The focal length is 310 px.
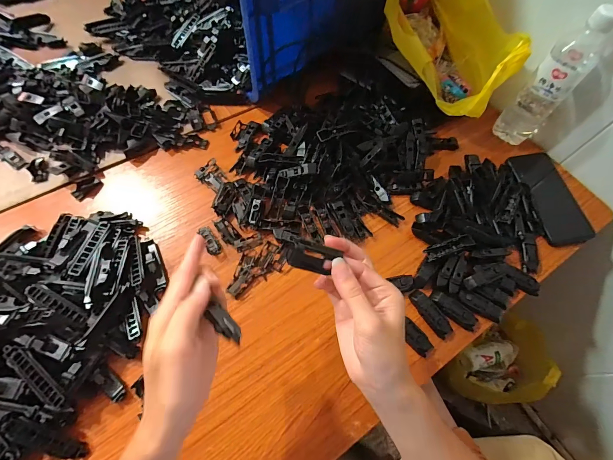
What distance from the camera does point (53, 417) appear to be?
33.3 centimetres

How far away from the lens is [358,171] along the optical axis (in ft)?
1.552

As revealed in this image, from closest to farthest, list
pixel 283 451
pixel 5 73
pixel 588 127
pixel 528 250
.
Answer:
1. pixel 283 451
2. pixel 528 250
3. pixel 588 127
4. pixel 5 73

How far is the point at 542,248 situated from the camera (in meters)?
0.455

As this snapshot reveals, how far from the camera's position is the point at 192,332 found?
22.5 centimetres

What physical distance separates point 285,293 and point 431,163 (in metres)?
0.331

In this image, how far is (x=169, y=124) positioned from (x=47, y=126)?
0.173m

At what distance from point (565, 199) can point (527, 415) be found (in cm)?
72.9

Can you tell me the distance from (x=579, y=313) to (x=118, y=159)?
967 millimetres

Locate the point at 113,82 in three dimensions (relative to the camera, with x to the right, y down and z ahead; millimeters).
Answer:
(-340, -260, 560)

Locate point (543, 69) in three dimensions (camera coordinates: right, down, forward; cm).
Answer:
(35.3, -23.8, 43.9)

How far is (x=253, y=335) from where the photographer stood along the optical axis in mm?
396

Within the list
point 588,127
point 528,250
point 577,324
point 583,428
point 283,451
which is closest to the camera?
point 283,451

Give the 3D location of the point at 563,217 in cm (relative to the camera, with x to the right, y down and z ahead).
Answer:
(45.0, -2.2, 51.9)

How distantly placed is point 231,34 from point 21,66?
14.61 inches

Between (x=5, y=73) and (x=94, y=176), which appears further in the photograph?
(x=5, y=73)

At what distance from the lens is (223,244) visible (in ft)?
1.459

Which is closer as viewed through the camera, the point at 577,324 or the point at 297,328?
the point at 297,328

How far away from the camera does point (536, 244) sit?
45.6 cm

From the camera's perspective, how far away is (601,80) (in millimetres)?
440

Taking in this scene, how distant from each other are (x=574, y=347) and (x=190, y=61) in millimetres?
1038

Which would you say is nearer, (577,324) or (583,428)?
(577,324)

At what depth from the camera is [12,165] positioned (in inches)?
18.91
